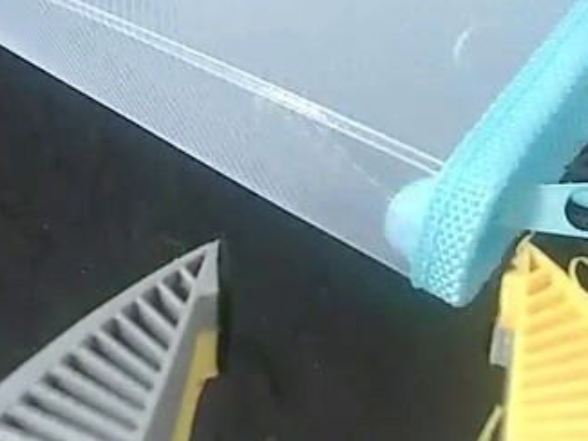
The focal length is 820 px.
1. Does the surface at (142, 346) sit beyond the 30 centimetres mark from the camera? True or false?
false
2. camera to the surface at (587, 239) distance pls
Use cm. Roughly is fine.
15
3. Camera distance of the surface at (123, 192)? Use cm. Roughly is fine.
28
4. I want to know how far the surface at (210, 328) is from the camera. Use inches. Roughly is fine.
5
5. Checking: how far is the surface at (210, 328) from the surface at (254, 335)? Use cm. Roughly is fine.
15
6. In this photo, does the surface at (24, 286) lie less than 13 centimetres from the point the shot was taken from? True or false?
false
